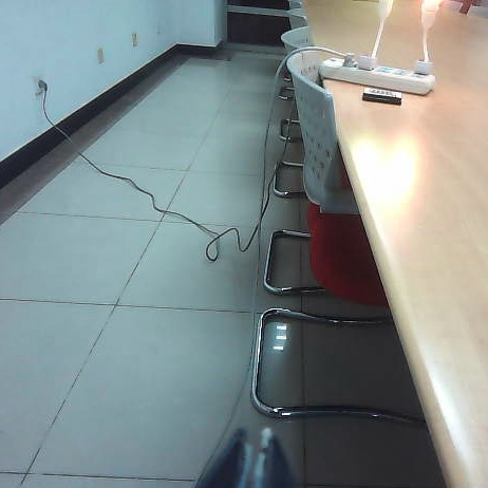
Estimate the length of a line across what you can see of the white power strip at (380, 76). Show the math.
Physical size ≈ 27.5 cm
Edge pixels: (321, 66), (433, 86)
Apparent size = √((433 - 321)² + (86 - 66)²) = 114 px
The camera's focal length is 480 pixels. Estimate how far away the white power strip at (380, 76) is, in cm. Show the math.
Depth = focal length · physical size / apparent size = 480 · 27.5 / 114 = 115.8 cm
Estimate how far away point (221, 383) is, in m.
1.341
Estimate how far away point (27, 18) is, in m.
2.388
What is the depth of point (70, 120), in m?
2.905
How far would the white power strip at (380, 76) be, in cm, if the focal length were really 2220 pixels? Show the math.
Depth = focal length · physical size / apparent size = 2220 · 27.5 / 114 = 535.5 cm
